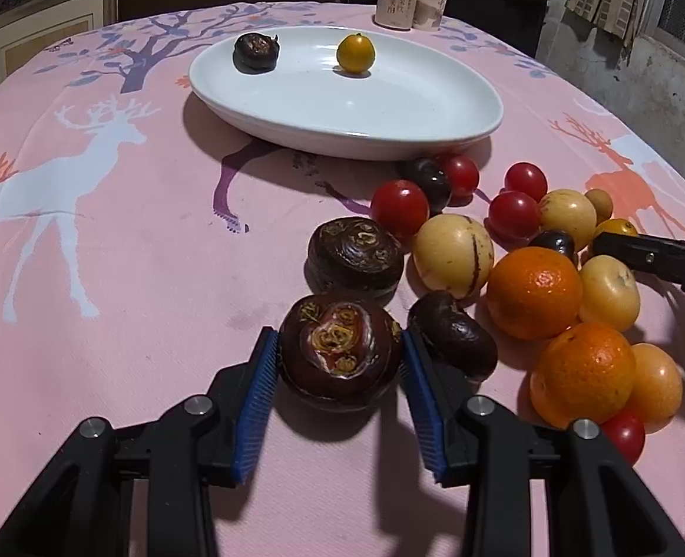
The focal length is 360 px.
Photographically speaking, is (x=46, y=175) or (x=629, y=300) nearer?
(x=629, y=300)

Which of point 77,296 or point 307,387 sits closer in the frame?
point 307,387

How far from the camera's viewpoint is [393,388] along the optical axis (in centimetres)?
13.6

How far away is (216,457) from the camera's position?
67 millimetres

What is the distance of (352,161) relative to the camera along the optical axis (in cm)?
22.5

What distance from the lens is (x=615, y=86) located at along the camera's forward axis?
108.7 cm

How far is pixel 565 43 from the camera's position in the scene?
124.4 centimetres

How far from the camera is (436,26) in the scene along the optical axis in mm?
521

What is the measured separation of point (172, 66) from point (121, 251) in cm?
27.0

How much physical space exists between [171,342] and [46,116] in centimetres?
28.2

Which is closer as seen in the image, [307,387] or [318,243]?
[307,387]

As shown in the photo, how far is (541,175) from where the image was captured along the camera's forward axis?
209 mm

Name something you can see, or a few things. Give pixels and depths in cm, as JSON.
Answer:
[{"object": "dark brown ridged fruit", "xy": [341, 352], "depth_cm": 10.8}, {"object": "white oval plate", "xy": [462, 119], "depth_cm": 26.9}, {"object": "small yellow-orange fruit", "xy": [356, 53], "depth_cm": 28.7}, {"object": "paper cup", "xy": [430, 7], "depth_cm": 48.4}, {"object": "can", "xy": [398, 12], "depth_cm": 47.2}]

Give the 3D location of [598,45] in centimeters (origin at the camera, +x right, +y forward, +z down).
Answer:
(117.6, 107.5, -101.8)

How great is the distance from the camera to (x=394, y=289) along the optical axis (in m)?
0.167

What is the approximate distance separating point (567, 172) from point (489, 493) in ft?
0.983

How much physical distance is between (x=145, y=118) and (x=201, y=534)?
0.943 ft

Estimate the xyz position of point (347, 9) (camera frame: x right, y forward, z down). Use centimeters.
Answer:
(1.1, 54.3, -50.0)
